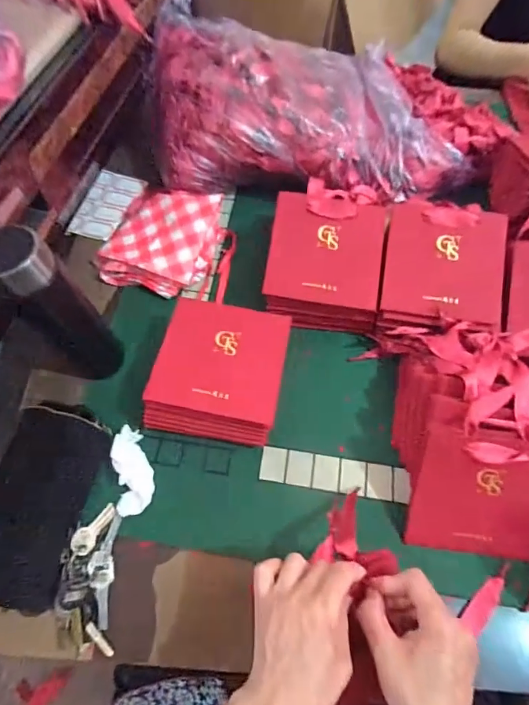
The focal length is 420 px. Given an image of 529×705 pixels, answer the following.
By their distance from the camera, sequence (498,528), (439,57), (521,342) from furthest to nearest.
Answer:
(439,57) > (521,342) > (498,528)

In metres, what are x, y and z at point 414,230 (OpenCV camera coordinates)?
(0.186, -0.152, 0.527)

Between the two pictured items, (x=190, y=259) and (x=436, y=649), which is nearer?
(x=436, y=649)

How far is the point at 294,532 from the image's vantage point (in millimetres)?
468

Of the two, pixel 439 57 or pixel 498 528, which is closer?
pixel 498 528

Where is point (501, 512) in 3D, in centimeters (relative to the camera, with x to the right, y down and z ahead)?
(24.6, 16.6, 43.9)

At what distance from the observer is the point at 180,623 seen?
0.43 m

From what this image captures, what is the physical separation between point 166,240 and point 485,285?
1.363 ft

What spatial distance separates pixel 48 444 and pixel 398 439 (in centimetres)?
40.8

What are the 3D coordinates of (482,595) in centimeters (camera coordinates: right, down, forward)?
(22.2, 24.7, 42.9)

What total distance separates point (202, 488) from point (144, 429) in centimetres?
9.8

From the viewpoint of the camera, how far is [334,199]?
54.7 cm

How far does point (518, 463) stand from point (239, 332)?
322 mm

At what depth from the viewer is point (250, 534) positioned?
1.528 feet

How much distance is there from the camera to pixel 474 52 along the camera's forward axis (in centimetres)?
86.1

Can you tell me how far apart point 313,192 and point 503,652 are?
553mm

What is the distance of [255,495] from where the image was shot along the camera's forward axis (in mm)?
483

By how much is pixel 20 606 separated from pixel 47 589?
26mm

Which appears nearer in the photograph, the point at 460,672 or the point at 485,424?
the point at 460,672

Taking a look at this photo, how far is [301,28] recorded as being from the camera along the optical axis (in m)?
0.79

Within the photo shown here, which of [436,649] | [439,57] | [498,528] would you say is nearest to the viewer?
[436,649]

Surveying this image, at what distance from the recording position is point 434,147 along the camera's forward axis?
25.28 inches

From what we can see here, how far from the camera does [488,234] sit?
1.679 ft
